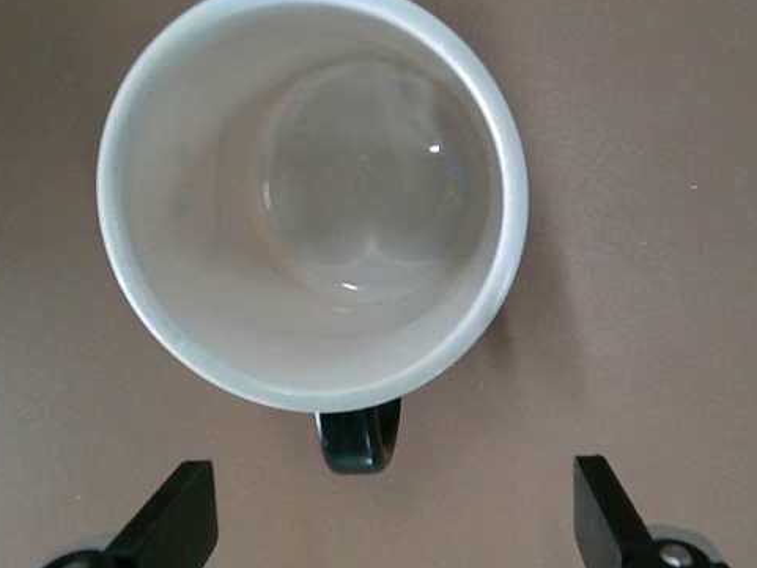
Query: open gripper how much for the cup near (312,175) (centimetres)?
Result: My estimate is 10 centimetres.
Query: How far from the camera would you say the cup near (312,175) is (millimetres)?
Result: Around 218 millimetres.
